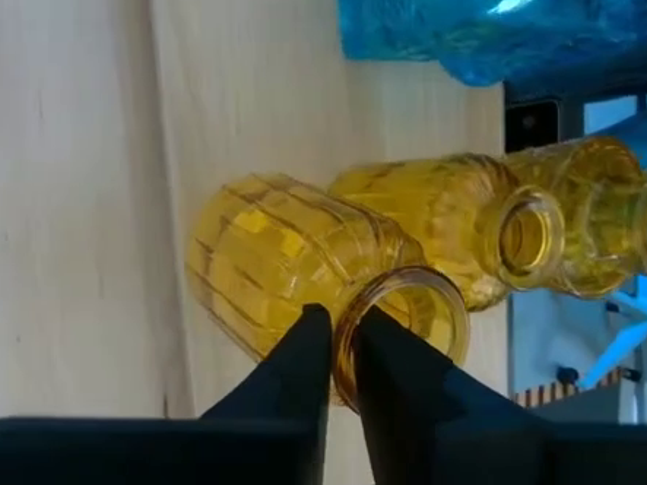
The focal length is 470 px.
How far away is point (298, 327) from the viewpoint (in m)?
0.09

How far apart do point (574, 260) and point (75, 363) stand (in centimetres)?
22.3

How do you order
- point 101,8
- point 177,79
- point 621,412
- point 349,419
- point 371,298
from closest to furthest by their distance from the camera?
1. point 371,298
2. point 177,79
3. point 101,8
4. point 349,419
5. point 621,412

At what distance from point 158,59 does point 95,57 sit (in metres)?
0.05

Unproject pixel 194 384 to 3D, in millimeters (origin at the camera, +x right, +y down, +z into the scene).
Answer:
(-57, 63, 207)

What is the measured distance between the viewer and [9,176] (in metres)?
0.20

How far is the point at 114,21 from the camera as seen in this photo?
0.22 meters

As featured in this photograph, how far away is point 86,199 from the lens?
21.9cm

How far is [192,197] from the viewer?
0.655 ft

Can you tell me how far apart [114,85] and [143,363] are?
14.0cm

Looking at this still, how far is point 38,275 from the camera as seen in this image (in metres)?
0.21

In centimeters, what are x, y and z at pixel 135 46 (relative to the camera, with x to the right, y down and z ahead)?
(-9.2, -9.6, 22.4)

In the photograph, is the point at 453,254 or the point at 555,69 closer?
the point at 453,254

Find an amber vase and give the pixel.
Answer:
(268, 250)

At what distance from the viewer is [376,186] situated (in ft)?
0.66

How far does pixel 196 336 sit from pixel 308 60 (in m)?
0.14

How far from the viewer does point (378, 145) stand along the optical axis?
0.799ft
